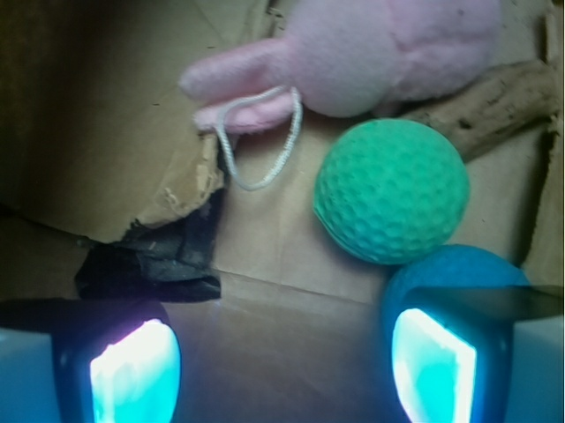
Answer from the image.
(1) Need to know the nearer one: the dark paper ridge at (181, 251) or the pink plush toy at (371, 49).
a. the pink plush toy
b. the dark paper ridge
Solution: a
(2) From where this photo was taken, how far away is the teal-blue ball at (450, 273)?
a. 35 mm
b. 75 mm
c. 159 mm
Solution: b
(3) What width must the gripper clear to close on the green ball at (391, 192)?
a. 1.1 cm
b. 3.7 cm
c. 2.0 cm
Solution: b
